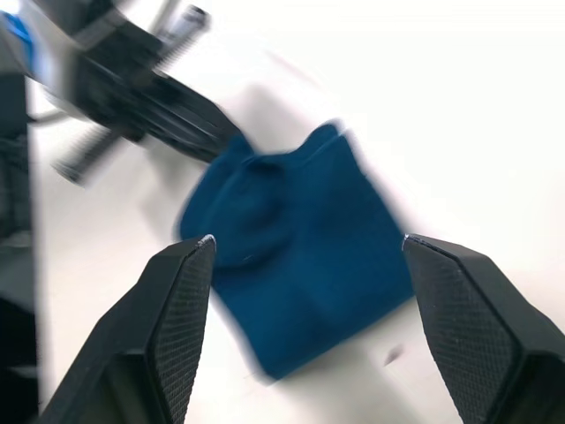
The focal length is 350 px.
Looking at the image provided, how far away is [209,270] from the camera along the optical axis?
9.5cm

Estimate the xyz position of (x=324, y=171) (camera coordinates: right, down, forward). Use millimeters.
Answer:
(21, -19, 171)

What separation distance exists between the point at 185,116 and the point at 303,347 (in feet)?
0.43

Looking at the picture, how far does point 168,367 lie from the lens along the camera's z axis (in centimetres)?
6.4

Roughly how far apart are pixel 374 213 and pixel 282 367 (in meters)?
0.08

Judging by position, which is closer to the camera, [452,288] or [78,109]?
[452,288]

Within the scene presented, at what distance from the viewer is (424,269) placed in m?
0.09

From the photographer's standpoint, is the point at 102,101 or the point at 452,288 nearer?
the point at 452,288

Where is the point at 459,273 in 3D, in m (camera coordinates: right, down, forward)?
(0.037, 0.013, 0.072)

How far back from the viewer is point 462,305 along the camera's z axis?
7.1 centimetres

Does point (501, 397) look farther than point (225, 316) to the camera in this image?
No

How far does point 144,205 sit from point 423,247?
0.21m

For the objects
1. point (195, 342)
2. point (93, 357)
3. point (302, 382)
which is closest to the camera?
point (93, 357)

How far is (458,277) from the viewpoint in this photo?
2.85 inches

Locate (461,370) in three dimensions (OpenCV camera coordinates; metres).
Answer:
(0.038, 0.034, 0.072)

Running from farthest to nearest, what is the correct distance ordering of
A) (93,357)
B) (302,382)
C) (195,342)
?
(302,382), (195,342), (93,357)

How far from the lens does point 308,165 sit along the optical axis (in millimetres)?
173

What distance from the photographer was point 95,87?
17.6 cm

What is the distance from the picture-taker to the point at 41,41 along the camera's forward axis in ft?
0.56

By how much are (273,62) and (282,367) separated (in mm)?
224

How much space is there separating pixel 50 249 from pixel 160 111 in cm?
15.3

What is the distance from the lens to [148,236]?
232 mm

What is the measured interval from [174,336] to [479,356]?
0.193 ft
